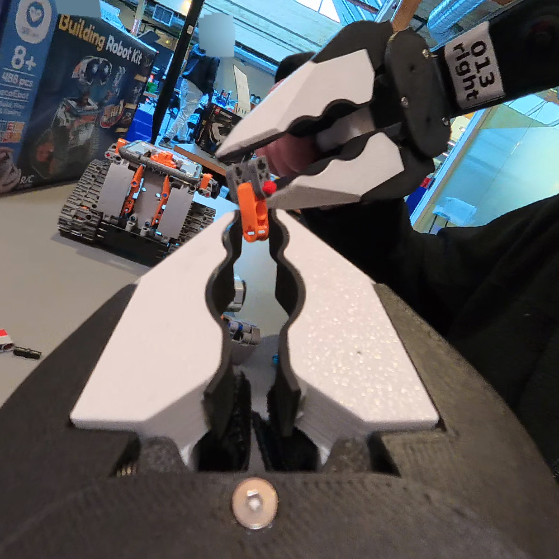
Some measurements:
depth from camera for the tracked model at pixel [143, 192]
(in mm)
382 millimeters
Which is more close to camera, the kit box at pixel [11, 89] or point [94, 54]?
the kit box at pixel [11, 89]
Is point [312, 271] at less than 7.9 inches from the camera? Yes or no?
yes
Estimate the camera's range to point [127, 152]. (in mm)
353 millimeters
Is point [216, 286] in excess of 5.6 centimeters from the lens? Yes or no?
yes
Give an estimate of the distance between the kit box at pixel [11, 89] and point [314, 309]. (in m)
0.41 meters
